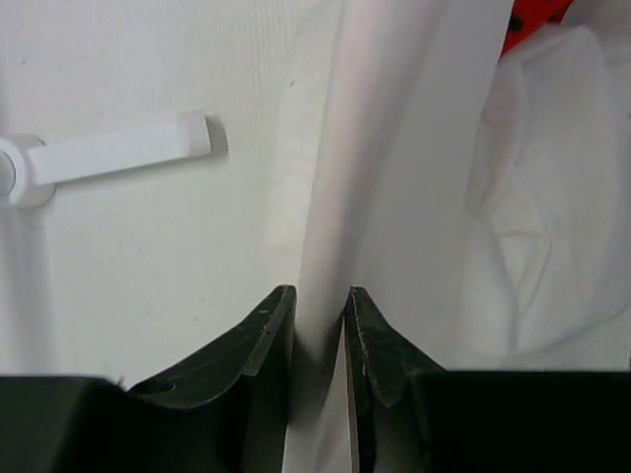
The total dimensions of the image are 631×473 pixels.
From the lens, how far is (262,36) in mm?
326

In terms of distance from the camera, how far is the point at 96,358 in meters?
0.421

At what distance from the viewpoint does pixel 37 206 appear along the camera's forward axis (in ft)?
1.355

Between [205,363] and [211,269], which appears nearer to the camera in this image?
[205,363]

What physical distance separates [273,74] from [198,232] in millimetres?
127

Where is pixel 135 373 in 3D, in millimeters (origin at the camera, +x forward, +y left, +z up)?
(410, 151, -115)

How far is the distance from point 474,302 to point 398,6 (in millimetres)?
187

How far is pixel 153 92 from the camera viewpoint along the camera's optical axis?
1.182 feet

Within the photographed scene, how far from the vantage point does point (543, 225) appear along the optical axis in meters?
0.267

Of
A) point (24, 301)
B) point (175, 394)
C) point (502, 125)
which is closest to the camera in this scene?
point (175, 394)

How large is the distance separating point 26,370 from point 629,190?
50.1 centimetres

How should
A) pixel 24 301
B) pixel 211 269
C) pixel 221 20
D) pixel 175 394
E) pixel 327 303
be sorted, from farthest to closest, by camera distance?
pixel 24 301
pixel 211 269
pixel 221 20
pixel 327 303
pixel 175 394

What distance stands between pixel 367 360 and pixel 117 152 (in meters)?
0.320

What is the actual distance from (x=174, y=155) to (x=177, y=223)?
0.056m

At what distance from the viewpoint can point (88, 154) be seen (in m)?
0.365

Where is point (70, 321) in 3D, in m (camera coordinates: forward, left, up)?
(0.424, 0.212, -0.073)

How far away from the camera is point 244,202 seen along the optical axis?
351 millimetres

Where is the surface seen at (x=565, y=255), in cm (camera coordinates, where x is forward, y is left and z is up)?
(26.5, -14.1, -1.1)

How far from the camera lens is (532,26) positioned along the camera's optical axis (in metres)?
0.238

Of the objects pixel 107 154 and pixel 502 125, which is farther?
pixel 107 154

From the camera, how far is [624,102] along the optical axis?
0.257 meters

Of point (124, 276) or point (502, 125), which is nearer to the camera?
point (502, 125)
